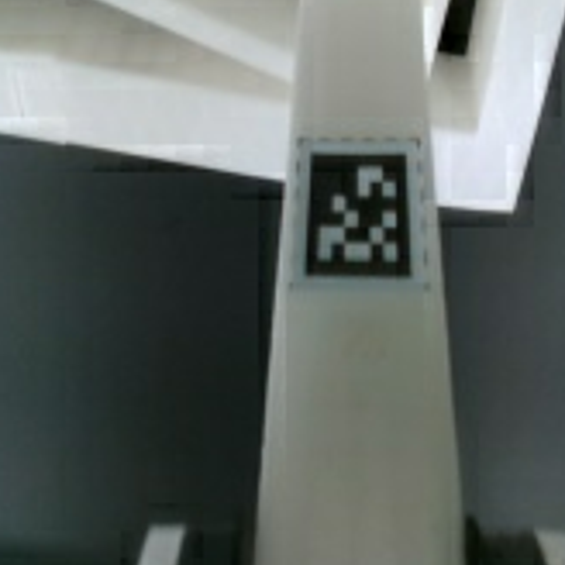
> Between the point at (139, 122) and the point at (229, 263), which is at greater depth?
the point at (229, 263)
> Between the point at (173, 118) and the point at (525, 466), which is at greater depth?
the point at (525, 466)
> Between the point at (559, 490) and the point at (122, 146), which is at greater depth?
the point at (559, 490)
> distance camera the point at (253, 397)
12.4 inches
